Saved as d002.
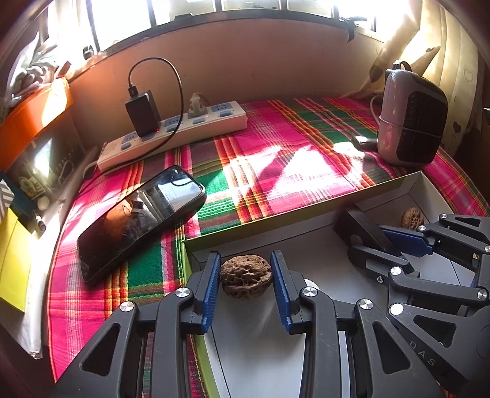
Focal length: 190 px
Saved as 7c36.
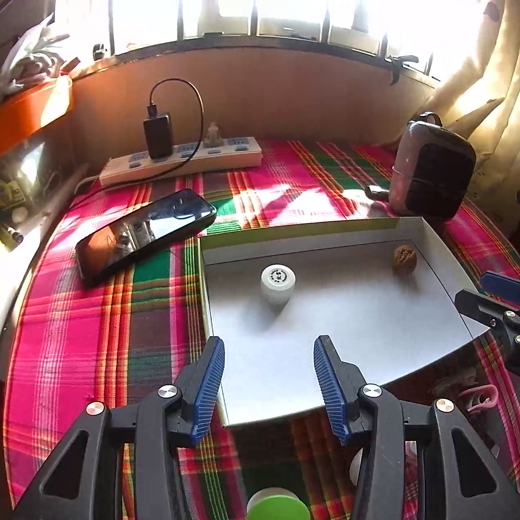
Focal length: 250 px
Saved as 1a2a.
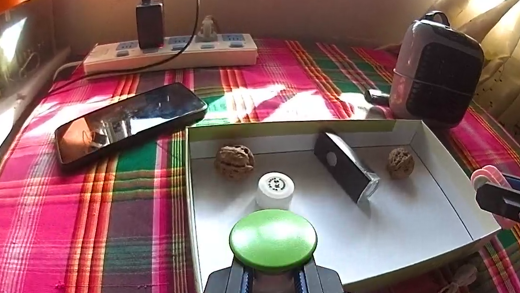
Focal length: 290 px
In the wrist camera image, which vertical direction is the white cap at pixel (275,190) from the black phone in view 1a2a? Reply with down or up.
Down.
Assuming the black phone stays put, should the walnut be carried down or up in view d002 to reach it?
Up.
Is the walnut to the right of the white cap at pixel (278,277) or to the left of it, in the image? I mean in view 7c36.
Right.
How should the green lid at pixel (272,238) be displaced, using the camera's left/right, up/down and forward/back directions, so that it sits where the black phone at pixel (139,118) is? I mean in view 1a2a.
Left 0.133 meters / up 0.079 meters / forward 0.162 meters.
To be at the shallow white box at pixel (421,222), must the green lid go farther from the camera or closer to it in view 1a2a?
Farther.
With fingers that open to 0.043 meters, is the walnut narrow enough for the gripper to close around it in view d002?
Yep.
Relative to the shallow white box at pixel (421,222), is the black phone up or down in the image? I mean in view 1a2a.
Up.
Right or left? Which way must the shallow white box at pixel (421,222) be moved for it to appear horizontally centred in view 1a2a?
Left.
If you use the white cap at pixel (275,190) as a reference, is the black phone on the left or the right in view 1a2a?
Left.
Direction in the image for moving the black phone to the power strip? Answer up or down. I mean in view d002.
Up.
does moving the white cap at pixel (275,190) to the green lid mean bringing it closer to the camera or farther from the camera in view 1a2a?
Closer.
